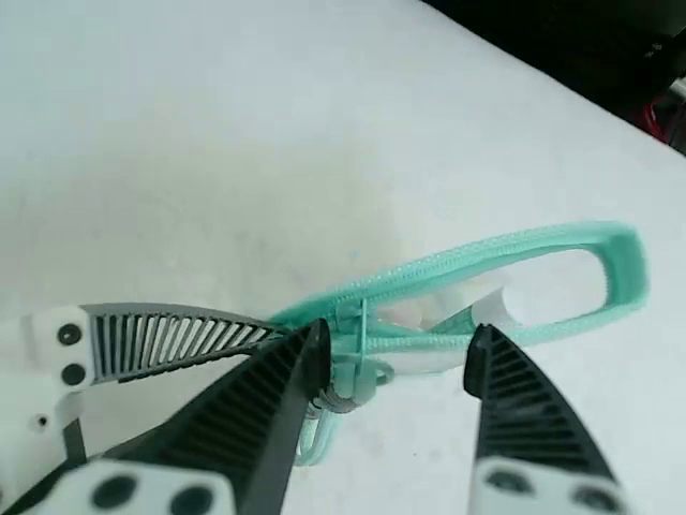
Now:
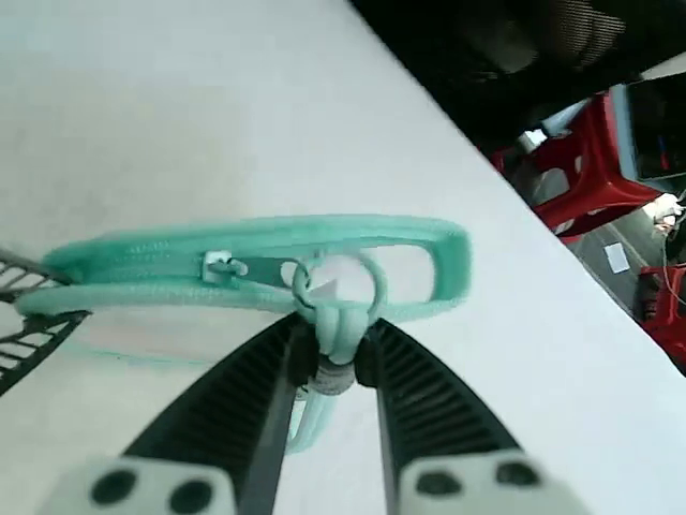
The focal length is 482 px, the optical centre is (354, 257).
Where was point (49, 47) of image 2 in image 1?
[231, 118]
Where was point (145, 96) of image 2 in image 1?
[310, 140]
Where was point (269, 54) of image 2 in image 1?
[409, 71]
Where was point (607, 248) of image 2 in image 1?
out of view
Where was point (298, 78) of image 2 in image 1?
[440, 87]
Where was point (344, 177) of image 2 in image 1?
[501, 174]
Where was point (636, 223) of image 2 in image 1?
out of view
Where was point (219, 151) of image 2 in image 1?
[379, 175]
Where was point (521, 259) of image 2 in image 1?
out of view
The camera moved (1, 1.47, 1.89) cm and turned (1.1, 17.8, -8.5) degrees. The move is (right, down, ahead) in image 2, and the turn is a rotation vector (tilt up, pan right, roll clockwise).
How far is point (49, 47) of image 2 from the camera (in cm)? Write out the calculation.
Match in image 1: (231, 118)
Lens distortion: small
Without the rotation = (231, 118) rotated by (-1.1, -17.8, 8.5) degrees = (79, 79)
Disparity in y = 79 - 47 = 32 px
Pixels from centre = 79 - 257 = -178 px
Depth = (focal length * move down - pixels from centre * move ahead) / disparity = (482 * 1.47 - (-178) * 1.89) / 32 = (708.54 - (-336.42)) / 32 = 1044.96 / 32 = 32.7 cm
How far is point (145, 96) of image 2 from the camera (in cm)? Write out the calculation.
Match in image 1: (310, 140)
Lens distortion: small
Without the rotation = (310, 140) rotated by (-1.1, -17.8, 8.5) degrees = (170, 124)
Disparity in y = 124 - 96 = 28 px
Pixels from centre = 124 - 257 = -133 px
Depth = (focal length * move down - pixels from centre * move ahead) / disparity = (482 * 1.47 - (-133) * 1.89) / 28 = (708.54 - (-251.37)) / 28 = 959.91 / 28 = 34.3 cm
